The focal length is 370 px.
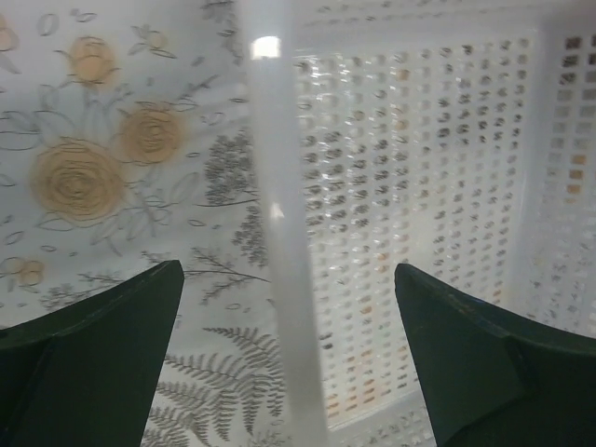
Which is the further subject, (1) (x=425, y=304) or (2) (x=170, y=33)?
(2) (x=170, y=33)

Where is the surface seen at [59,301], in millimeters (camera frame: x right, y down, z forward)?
(-121, 39, 188)

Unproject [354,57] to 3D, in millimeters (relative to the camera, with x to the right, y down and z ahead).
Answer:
(36, -95, 204)

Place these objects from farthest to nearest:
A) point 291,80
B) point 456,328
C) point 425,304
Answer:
point 291,80 > point 425,304 > point 456,328

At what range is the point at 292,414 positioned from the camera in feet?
0.90

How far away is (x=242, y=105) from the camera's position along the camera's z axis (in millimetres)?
191

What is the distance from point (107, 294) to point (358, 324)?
0.20 metres

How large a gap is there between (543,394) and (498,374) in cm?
1.4

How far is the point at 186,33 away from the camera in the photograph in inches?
6.73

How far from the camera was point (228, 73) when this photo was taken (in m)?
0.18

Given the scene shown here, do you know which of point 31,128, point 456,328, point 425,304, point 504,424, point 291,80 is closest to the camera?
point 504,424

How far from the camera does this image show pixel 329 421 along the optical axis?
11.40 inches

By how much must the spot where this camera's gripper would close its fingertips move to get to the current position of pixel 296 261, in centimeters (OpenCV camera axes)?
(0.5, 0.4, 8.2)

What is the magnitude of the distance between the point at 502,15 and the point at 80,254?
0.29m

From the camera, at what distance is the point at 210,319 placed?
0.22 m

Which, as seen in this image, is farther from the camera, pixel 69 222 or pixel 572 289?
pixel 572 289

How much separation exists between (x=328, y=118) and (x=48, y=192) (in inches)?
5.86

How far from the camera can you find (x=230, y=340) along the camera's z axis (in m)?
0.23

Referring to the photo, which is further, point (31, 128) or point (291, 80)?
point (291, 80)

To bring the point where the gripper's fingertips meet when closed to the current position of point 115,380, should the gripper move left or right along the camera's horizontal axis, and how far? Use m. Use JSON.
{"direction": "left", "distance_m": 0.045}

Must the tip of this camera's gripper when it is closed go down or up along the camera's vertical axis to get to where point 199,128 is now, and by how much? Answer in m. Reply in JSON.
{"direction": "up", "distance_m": 0.069}

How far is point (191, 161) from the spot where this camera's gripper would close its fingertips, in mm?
83

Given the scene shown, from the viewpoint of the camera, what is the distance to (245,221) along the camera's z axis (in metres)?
0.21

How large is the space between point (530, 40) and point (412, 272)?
0.21 meters

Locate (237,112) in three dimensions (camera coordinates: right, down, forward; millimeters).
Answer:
(-28, -60, 191)

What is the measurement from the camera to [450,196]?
0.26 meters

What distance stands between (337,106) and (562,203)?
229mm
